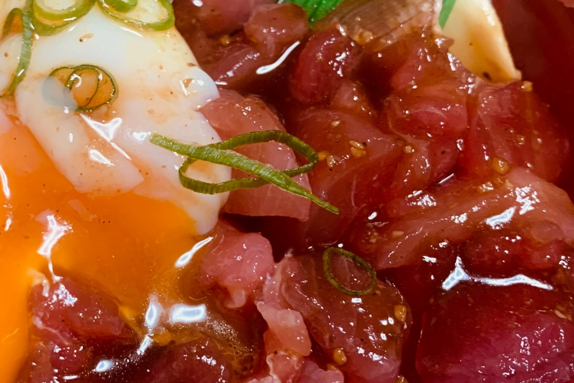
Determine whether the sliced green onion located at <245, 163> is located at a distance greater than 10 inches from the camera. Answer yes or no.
No.
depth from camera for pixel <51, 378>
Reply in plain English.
It's about 4.7 inches away.
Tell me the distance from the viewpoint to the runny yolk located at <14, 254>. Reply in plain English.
The runny yolk located at <14, 254> sits about 4.7 inches away.
